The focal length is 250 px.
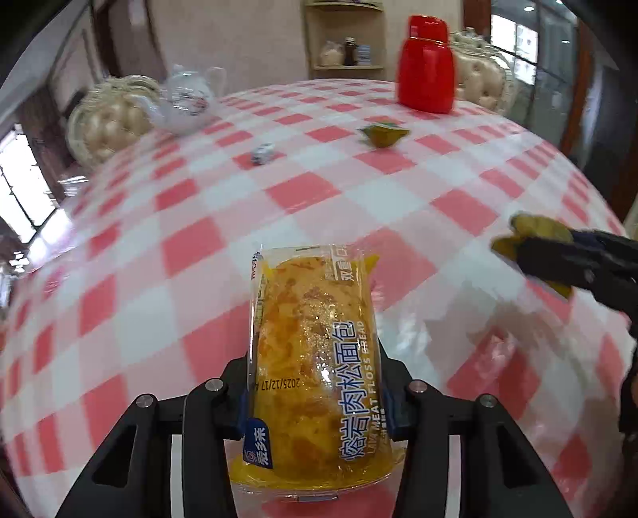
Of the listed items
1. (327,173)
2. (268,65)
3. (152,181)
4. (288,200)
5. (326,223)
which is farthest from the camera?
(268,65)

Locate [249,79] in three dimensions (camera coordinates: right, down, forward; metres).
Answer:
(-0.328, -0.979, 0.911)

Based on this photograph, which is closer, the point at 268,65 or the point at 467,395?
the point at 467,395

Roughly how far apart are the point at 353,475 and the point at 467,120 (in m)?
0.581

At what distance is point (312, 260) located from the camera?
116 mm

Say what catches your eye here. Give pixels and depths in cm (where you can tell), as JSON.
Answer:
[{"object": "red-and-white checked table", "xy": [303, 191], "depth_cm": 21.7}, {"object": "small white-blue candy", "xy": [262, 153], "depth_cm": 25.3}, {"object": "wooden shelf", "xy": [345, 35]}, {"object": "red thermos", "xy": [425, 65]}, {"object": "yellow meat floss bread packet", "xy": [314, 359], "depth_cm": 8.4}, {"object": "white floral teapot", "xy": [188, 99], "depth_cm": 34.1}]

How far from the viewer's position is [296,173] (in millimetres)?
239

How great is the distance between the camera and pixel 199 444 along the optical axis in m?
0.048

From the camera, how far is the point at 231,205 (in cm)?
21.4

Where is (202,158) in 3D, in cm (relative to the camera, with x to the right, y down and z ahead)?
(-16.3, -16.8, 30.1)

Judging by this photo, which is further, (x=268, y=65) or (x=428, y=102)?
(x=268, y=65)

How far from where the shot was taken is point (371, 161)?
0.246 m

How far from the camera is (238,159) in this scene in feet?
0.912

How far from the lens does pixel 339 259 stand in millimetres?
117

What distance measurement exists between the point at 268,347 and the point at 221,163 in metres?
0.276

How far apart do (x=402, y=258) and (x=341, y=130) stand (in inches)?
9.73

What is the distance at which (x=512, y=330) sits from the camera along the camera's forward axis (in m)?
0.118

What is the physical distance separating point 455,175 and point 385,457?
270 mm
